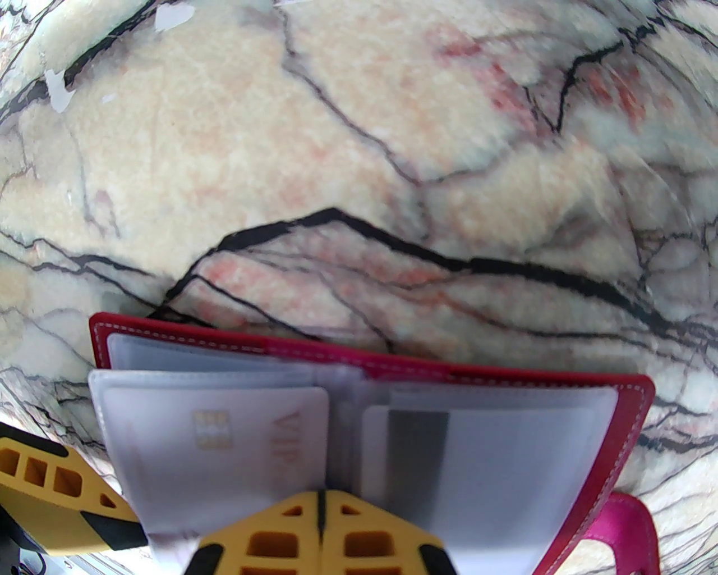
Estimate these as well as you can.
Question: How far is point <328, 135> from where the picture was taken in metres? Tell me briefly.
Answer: About 0.076 meters.

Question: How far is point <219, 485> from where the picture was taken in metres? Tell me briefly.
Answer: About 0.084 meters.

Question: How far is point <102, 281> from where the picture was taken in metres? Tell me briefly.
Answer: About 0.103 meters.

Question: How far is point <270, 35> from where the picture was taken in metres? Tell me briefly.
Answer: About 0.074 meters.

